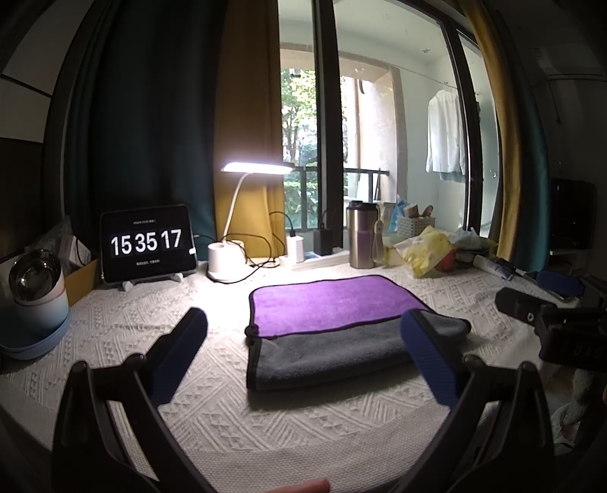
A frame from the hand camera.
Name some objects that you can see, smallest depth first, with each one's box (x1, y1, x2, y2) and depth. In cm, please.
purple and gray towel: [245, 275, 470, 390]; 30.6 cm
white tablet stand: [122, 272, 184, 292]; 40.5 cm
tablet with clock display: [100, 204, 197, 283]; 46.3 cm
yellow plastic bag: [394, 226, 454, 278]; 48.2 cm
white desk lamp: [208, 162, 293, 281]; 52.2 cm
white charger: [286, 236, 305, 263]; 54.8 cm
white power strip: [279, 248, 349, 272]; 57.6 cm
gray woven basket: [396, 216, 435, 239]; 64.3 cm
white shirt: [426, 90, 467, 174]; 154.7 cm

